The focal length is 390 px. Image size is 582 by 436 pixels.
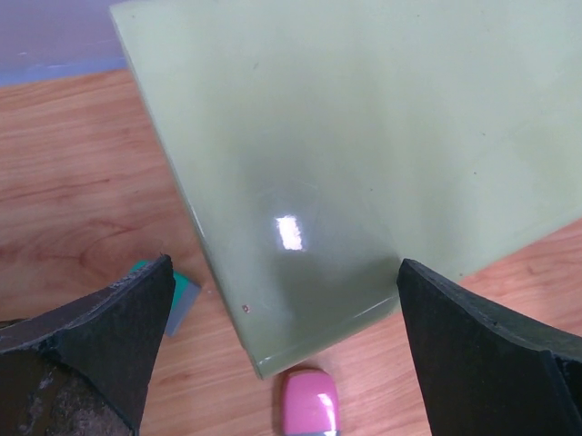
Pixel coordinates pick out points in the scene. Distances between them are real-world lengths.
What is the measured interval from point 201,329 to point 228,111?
21.7 centimetres

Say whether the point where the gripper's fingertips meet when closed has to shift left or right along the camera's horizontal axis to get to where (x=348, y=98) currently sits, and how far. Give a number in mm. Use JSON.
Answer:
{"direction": "right", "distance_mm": 23}

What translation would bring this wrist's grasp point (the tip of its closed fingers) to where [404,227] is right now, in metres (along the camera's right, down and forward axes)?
(0.046, -0.015, 0.003)

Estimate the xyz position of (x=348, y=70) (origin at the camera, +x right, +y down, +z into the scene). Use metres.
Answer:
(0.022, -0.055, 0.148)

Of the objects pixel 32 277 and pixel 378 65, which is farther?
pixel 32 277

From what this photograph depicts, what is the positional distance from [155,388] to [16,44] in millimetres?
275

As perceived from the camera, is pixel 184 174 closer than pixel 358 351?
Yes

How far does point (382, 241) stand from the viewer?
5.92 inches

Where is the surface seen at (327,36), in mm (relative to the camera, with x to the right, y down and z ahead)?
(14, -67, 146)

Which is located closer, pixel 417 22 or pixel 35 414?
pixel 35 414

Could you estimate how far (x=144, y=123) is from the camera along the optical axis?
13.00 inches

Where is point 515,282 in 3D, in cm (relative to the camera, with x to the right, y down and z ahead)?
(20.8, 5.9, 36.1)

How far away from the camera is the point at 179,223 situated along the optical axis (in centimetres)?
32.0

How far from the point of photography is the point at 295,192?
14.2 cm

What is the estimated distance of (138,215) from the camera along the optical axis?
316 millimetres

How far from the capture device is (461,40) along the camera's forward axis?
0.524 ft

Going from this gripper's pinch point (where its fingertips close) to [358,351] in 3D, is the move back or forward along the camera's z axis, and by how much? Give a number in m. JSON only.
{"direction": "forward", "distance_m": 0.176}

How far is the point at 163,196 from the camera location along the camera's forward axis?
322mm

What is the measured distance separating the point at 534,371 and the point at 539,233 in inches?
4.57

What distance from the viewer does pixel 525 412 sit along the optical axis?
7.2 centimetres

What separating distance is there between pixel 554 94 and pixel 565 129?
0.016 m

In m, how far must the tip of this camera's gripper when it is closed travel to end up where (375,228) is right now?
0.037

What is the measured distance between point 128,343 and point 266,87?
0.095m

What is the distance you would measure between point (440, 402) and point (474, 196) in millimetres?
85

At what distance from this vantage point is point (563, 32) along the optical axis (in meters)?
0.172

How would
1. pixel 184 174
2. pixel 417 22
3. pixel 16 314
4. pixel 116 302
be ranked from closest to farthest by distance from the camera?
pixel 116 302 → pixel 184 174 → pixel 417 22 → pixel 16 314

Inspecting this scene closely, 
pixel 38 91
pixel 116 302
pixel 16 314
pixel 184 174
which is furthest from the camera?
pixel 38 91
